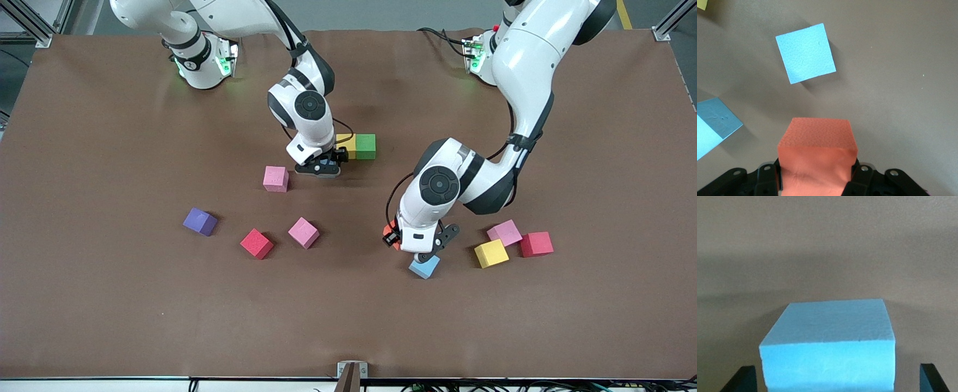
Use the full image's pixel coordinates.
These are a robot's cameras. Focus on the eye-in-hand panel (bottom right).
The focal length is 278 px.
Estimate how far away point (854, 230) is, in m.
0.166
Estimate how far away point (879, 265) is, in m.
0.170
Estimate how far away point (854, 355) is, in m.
0.115
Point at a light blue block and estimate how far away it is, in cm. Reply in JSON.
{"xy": [830, 371], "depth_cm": 11.6}
